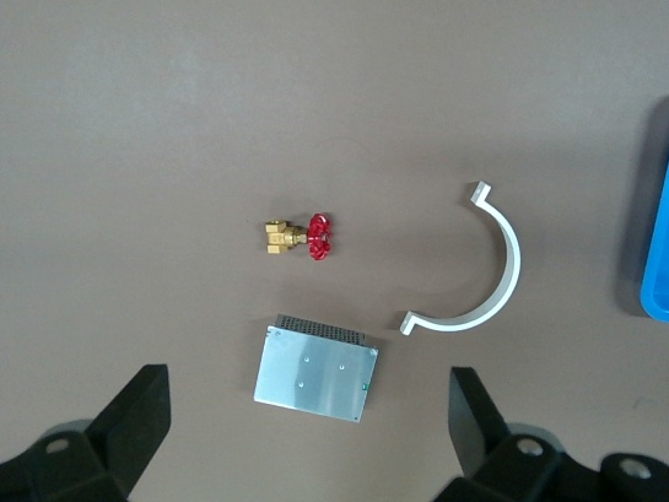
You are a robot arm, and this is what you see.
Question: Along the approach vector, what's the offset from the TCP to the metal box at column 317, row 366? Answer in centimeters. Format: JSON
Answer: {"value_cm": 37.7}

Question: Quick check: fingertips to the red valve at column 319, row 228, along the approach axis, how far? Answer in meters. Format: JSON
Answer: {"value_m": 0.359}

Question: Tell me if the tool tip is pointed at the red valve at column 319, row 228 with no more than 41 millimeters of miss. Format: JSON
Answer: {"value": true}

